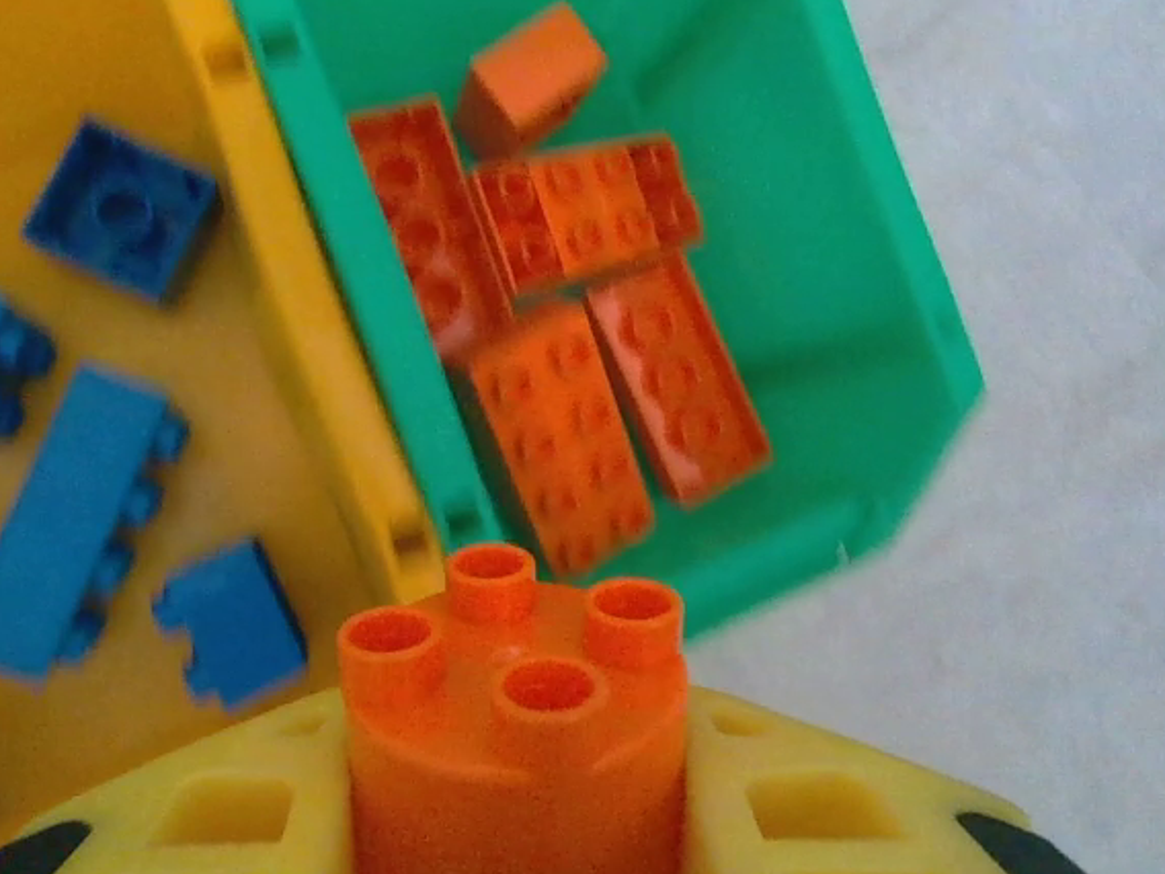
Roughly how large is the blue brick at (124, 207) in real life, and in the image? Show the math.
True size ~ 3.0 cm
Opposite edges: (94, 272), (151, 151)
Size in pixels = sqrt((151 - 94)**2 + (272 - 151)**2) = 134 px
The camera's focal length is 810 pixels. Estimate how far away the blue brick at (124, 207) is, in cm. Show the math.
Depth = focal length * true size / size in pixels = 810 * 3.0 / 134 = 18.1 cm
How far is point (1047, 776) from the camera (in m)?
0.262
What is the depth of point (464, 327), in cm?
20.0
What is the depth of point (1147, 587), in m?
0.277
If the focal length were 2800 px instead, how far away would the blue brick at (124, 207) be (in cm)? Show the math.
Depth = focal length * true size / size in pixels = 2800 * 3.0 / 134 = 62.7 cm
